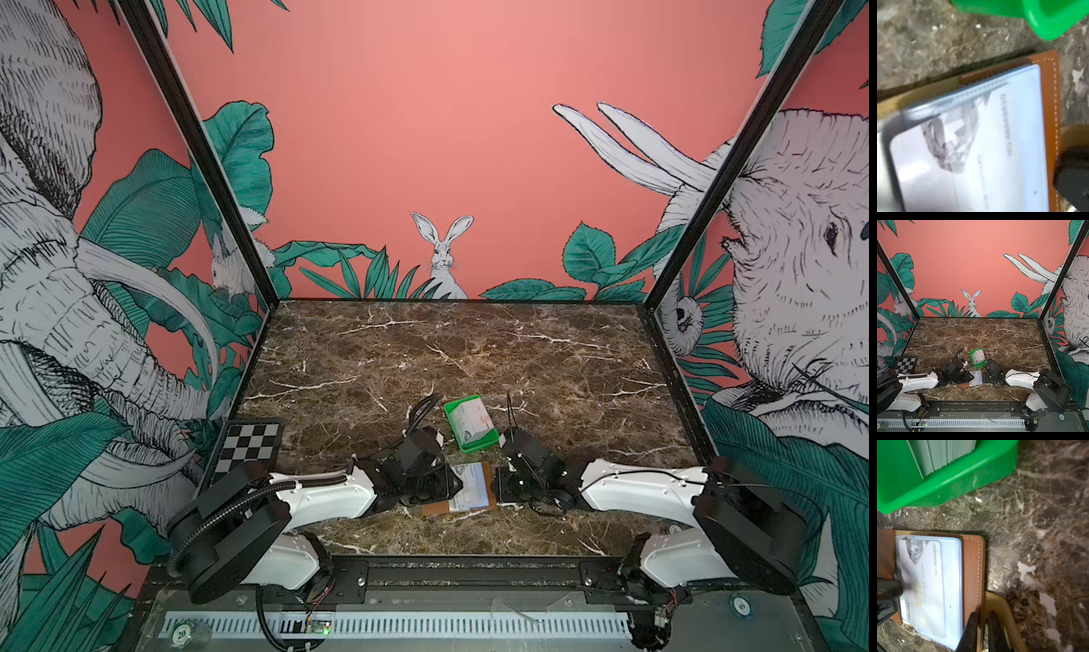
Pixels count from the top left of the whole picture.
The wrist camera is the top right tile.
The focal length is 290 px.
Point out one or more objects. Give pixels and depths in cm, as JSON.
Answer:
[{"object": "pale credit card", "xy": [975, 195], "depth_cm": 10.9}]

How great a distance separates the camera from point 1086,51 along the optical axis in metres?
0.170

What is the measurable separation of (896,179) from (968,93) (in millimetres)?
36

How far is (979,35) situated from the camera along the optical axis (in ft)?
0.371

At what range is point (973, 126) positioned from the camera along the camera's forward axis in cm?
10.5

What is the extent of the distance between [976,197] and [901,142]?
40 mm

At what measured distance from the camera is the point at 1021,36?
0.130 m

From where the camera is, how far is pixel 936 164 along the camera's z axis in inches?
3.76

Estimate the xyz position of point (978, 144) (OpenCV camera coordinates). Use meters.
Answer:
(-0.002, 0.013, 0.107)

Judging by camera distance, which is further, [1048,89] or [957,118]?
[1048,89]

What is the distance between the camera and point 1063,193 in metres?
0.150

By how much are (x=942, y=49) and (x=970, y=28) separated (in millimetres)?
15

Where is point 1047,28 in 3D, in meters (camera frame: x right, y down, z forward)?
(0.016, -0.018, 0.075)

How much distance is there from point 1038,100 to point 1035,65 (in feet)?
0.049

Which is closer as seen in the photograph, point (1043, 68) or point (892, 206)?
point (892, 206)

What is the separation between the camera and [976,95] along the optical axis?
0.342 ft

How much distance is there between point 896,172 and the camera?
0.088 m
